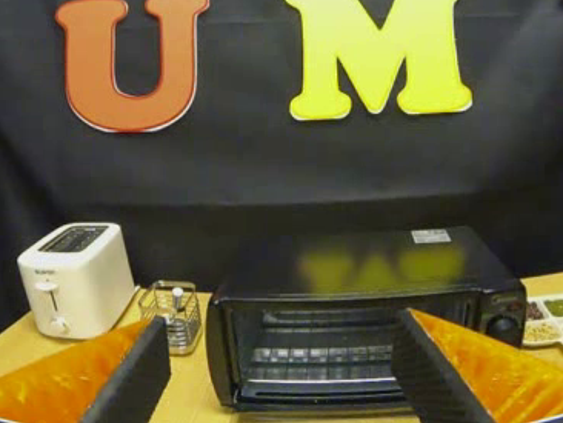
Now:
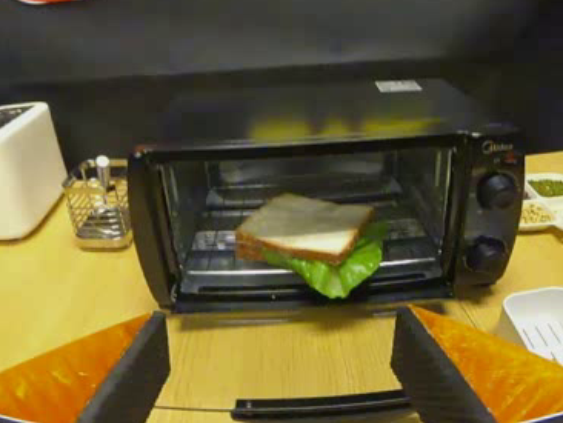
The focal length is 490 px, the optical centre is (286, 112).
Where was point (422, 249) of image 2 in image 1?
hidden
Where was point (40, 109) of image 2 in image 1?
[114, 231]
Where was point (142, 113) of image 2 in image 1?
[202, 236]
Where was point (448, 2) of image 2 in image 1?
[483, 141]
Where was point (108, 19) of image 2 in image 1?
[175, 151]
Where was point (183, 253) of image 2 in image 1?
[244, 366]
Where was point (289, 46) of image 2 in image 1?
[339, 181]
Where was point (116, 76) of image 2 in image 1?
[181, 200]
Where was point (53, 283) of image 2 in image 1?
hidden
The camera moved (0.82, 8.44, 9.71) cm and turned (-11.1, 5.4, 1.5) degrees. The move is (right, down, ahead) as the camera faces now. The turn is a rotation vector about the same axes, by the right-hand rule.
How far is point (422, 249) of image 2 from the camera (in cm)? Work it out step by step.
Match in image 1: hidden, so can't triangulate
Estimated depth ~ 41.9 cm
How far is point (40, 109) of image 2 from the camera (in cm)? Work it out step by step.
Match in image 1: (114, 231)
Lens distortion: too large to triangulate
Estimated depth ~ 62.7 cm
